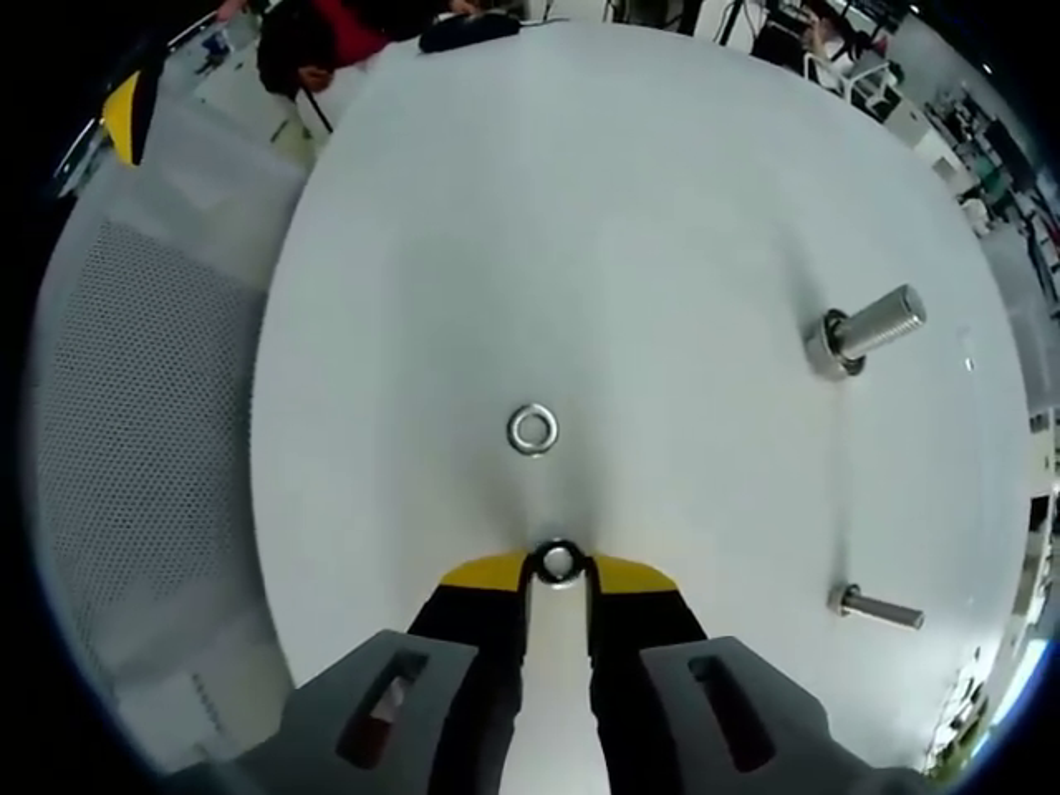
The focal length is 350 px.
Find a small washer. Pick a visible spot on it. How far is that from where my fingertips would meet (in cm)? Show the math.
Where the fingertips would meet: at (553, 565), depth ≈ 12.5 cm
Small washer: at (524, 446), depth ≈ 12.6 cm
Forward = object depth − fingertip depth = 12.6 − 12.5 = 0.1 cm
Right of the fingertips ≈ -1.1 cm
Down from the fingertips ≈ -4.7 cm
Total distance = √(forward² + right² + down²) = √(0.1² + (-1.1)² + (-4.7)²) = 4.8 cm
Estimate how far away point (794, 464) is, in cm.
12.4
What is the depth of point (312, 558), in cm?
11.6
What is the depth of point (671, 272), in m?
0.14
